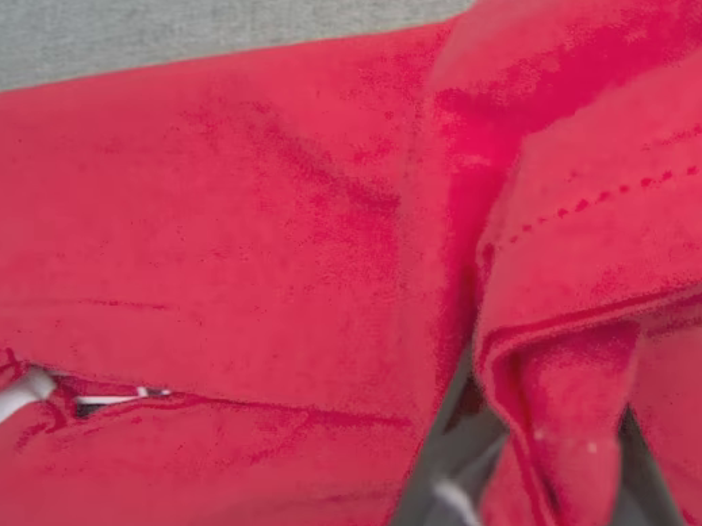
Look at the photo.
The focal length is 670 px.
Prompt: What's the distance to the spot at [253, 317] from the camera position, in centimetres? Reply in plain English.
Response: In this image, the depth of the spot at [253, 317] is roughly 18.2 centimetres.

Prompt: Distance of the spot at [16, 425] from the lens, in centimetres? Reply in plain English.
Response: The estimated depth of the spot at [16, 425] from the camera is 20.9 centimetres.

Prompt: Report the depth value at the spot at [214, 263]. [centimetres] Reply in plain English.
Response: In camera coordinates, the spot at [214, 263] has a depth of 19.3 centimetres.

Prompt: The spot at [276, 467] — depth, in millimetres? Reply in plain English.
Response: Looking through the camera, the spot at [276, 467] is about 172 millimetres away.

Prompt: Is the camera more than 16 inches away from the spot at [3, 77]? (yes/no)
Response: No.

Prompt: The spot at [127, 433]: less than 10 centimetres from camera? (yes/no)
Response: No.

